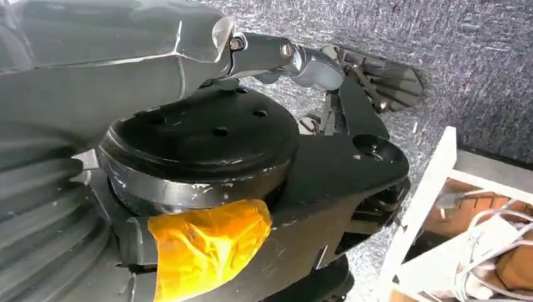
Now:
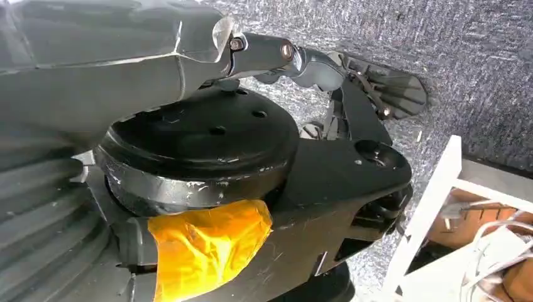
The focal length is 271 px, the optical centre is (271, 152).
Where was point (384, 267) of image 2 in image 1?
[381, 257]
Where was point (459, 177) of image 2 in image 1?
[454, 167]
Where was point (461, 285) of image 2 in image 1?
[455, 272]
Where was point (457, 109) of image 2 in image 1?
[452, 100]
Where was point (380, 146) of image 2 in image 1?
[378, 140]
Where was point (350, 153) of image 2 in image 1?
[348, 148]
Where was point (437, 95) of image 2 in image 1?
[432, 86]
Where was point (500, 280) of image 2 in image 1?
[493, 266]
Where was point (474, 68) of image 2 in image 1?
[468, 59]
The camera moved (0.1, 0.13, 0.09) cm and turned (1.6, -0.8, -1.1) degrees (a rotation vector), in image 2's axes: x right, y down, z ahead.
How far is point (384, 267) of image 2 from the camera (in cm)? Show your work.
Same point in image 1: (381, 257)
Lens distortion: small
Without the rotation = (381, 257) rotated by (-1.6, 0.8, 1.1) degrees = (385, 269)
Disparity in y = 269 - 267 = 2 px, too small to triangulate
Depth by eye ≈ 29.3 cm
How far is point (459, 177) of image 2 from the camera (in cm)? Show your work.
Same point in image 1: (454, 167)
Lens distortion: small
Without the rotation = (454, 167) rotated by (-1.6, 0.8, 1.1) degrees = (460, 178)
Disparity in x = 460 - 459 = 1 px, too small to triangulate
Depth by eye ≈ 19.1 cm
